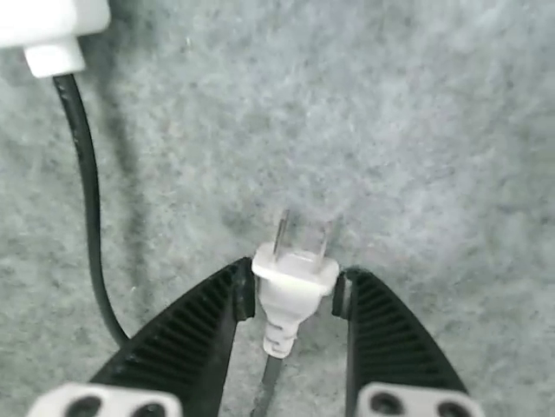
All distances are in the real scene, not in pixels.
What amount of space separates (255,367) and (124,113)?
0.100 metres

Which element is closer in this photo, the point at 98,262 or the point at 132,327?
the point at 98,262

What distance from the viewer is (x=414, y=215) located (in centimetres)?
11.4

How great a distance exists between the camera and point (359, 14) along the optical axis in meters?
0.091

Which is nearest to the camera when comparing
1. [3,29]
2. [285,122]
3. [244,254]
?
[3,29]

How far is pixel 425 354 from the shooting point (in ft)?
0.285

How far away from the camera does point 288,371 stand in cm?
14.7

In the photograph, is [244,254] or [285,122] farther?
[244,254]

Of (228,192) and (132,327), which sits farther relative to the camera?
(132,327)

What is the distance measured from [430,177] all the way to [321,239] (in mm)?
36

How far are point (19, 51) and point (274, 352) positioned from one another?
11.3 centimetres

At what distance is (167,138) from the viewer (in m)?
0.108

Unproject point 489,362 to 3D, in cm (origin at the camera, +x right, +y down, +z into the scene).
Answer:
(7.2, 5.4, 13.9)

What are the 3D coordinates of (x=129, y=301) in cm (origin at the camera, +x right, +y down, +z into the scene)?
(-5.4, 3.2, 13.7)

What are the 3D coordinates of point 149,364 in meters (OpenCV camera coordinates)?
(-0.029, 0.033, 0.082)

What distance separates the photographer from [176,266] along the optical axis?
0.128m

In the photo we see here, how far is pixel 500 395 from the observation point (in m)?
0.147

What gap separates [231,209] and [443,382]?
0.231ft

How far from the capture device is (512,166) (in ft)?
0.346

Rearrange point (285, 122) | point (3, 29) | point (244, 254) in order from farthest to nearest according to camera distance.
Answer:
point (244, 254)
point (285, 122)
point (3, 29)

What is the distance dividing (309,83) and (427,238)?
0.189 ft

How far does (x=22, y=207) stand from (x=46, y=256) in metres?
0.018

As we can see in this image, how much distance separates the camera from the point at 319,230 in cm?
11.8
